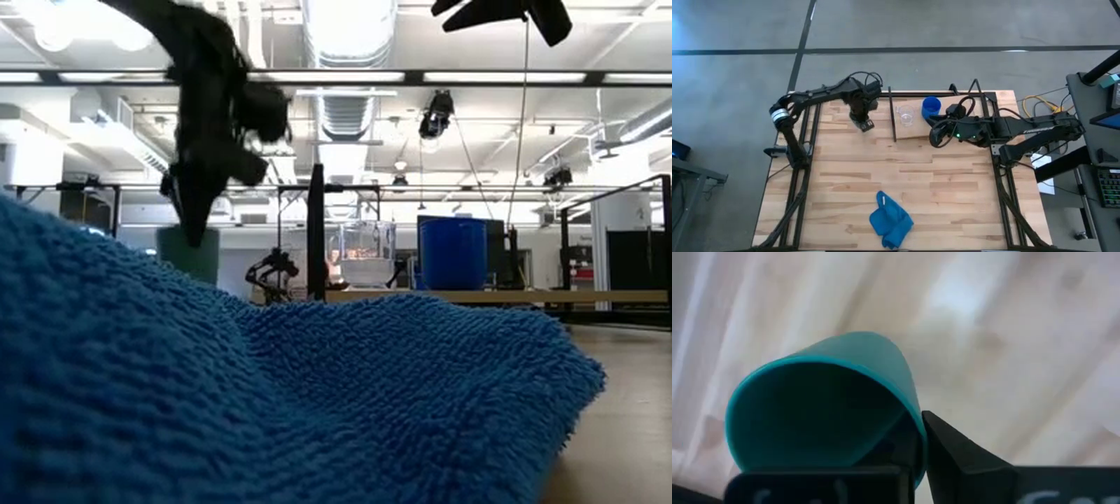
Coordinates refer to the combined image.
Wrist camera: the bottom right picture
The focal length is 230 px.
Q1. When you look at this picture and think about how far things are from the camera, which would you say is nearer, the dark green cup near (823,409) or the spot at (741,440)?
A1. spot at (741,440)

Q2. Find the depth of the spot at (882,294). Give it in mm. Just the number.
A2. 181

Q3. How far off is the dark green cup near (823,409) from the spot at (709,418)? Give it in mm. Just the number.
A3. 152

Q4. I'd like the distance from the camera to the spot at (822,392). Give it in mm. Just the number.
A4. 152

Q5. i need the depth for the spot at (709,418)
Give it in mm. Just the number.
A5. 217

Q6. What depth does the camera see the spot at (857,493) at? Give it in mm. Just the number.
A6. 36

